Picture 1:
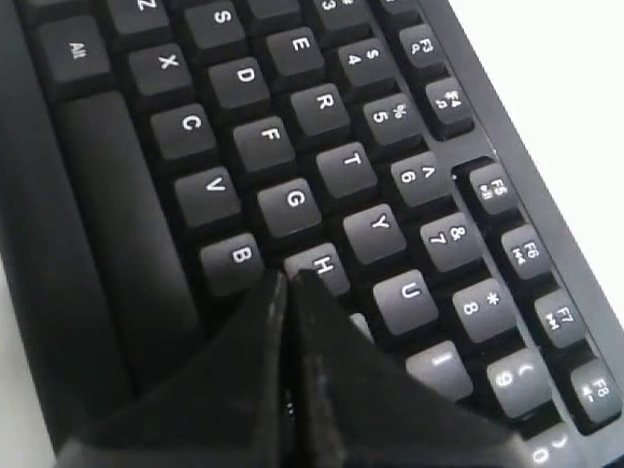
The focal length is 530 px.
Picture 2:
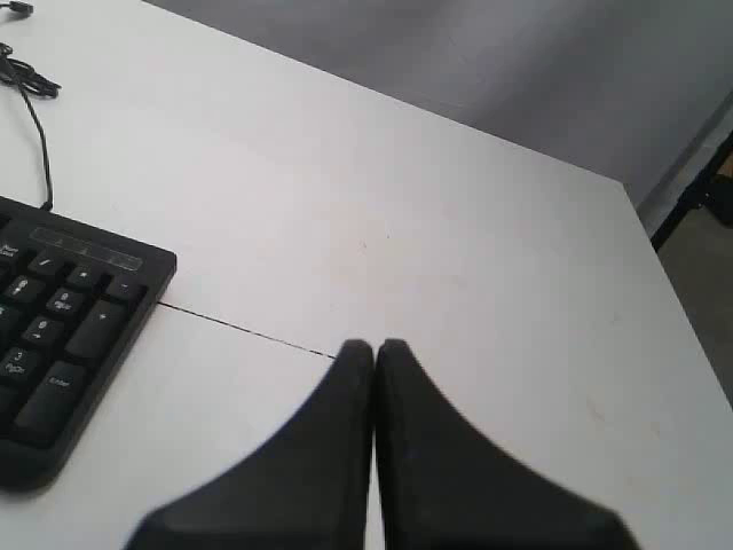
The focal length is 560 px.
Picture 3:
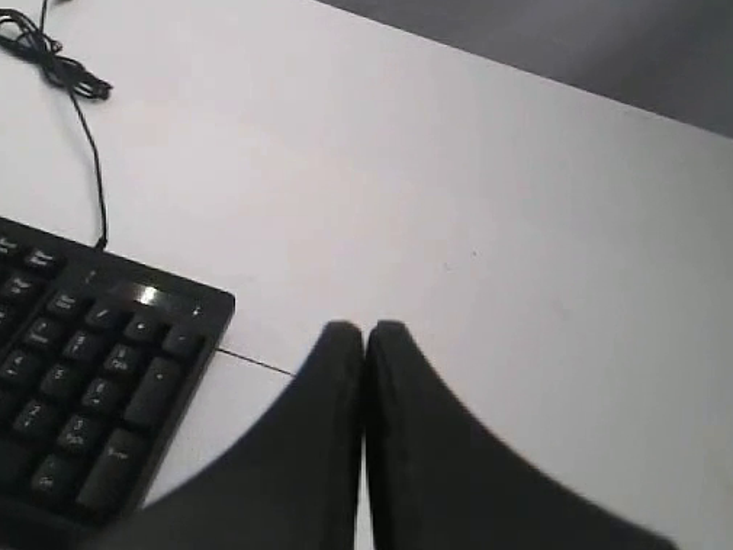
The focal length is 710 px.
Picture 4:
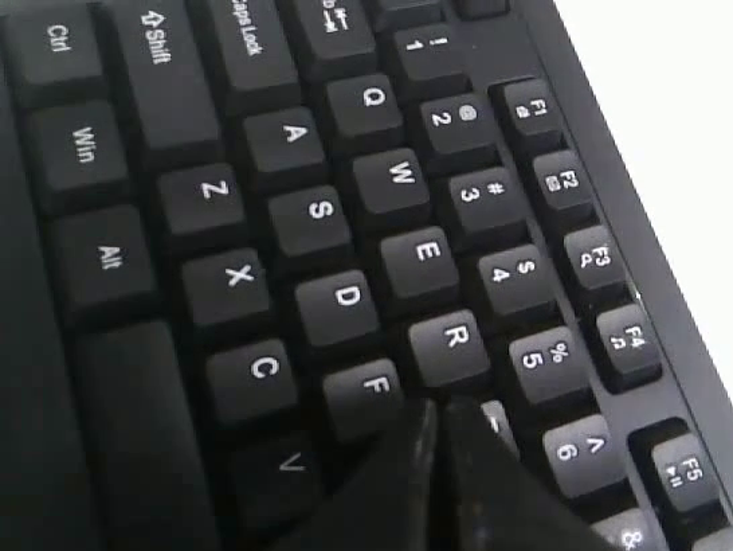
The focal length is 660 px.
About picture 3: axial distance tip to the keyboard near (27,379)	166 millimetres
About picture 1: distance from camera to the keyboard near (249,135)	143 millimetres
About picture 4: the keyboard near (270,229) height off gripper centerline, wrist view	up: 39 millimetres
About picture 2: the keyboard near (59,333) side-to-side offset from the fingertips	left: 139 millimetres
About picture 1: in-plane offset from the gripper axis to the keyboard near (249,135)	left: 9 millimetres, up: 37 millimetres
